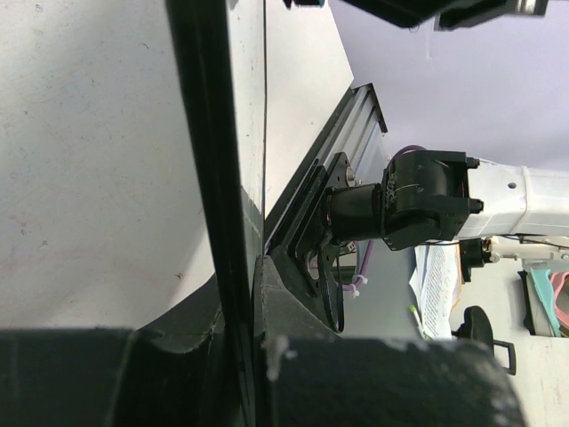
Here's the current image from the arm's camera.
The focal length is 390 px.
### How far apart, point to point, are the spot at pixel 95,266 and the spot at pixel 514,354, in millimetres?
2543 millimetres.

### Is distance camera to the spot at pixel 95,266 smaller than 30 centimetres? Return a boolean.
True

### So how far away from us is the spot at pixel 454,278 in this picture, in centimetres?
100.4 centimetres.

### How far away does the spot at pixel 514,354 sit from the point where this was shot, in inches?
86.4 inches.

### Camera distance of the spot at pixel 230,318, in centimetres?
8.0 centimetres.

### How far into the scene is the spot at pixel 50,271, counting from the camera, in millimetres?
183 millimetres.

